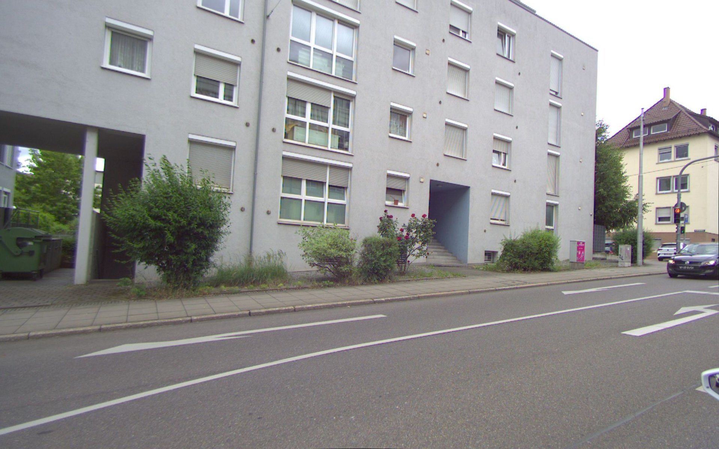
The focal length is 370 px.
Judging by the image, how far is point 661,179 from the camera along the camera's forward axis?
38.7m

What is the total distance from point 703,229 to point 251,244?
41.0 metres

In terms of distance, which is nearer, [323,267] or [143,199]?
[143,199]

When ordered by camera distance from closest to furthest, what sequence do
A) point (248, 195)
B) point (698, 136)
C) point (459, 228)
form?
point (248, 195) < point (459, 228) < point (698, 136)

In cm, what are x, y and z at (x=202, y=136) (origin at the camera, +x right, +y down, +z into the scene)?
(-499, -274, 1152)

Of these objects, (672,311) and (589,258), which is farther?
(589,258)

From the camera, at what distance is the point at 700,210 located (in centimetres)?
3355

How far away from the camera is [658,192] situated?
36.3m

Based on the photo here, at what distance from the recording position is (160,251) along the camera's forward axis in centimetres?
892

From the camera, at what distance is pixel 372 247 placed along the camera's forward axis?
11633mm

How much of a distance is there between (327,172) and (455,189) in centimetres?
725

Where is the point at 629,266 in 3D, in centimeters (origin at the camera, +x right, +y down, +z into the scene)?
(1275, 180, 1761)

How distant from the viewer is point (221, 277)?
33.3ft

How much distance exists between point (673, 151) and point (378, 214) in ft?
132

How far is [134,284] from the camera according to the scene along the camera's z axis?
9001 mm

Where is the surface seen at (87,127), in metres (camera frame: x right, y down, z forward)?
(-7.60, -2.66, 10.19)

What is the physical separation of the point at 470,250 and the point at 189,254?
501 inches

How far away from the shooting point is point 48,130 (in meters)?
11.8

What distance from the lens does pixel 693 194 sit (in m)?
34.0

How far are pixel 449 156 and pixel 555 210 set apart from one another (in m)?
8.49

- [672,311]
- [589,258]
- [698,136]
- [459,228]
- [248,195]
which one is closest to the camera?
[672,311]

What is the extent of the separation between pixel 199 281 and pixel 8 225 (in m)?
7.29

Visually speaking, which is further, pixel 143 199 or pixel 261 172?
pixel 261 172
